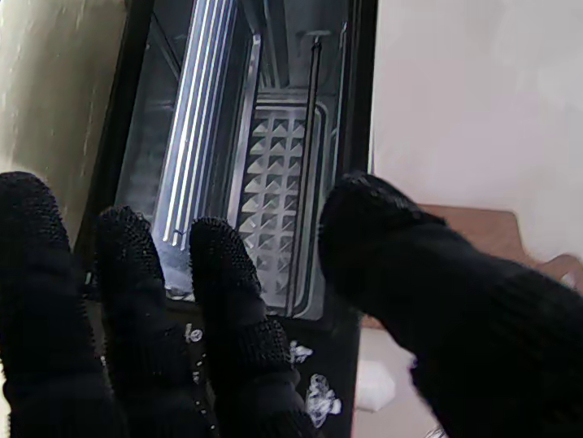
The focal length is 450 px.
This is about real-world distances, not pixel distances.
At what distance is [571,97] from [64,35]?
55.3cm

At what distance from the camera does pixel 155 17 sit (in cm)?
30.5

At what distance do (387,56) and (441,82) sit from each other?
77 mm

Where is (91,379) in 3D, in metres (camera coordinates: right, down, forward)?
(-0.035, 0.028, 0.072)

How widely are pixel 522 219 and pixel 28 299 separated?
575 mm

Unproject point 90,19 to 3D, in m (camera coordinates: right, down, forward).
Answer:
(-0.137, -0.136, 0.285)

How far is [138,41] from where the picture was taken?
295mm

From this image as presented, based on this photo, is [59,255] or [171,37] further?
[171,37]

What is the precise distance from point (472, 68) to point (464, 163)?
0.12 m

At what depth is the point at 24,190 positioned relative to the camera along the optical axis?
8.2 centimetres

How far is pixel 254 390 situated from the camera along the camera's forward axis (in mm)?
101

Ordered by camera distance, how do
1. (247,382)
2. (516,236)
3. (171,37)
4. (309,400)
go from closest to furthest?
1. (247,382)
2. (309,400)
3. (171,37)
4. (516,236)

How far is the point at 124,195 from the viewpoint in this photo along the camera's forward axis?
0.28 m

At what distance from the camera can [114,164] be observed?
0.28 metres

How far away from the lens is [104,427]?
0.07 meters

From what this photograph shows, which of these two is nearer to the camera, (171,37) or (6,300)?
(6,300)

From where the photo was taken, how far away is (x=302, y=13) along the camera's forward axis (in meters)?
0.33

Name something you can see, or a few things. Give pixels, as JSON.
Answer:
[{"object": "ribbed tray", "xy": [207, 93]}]
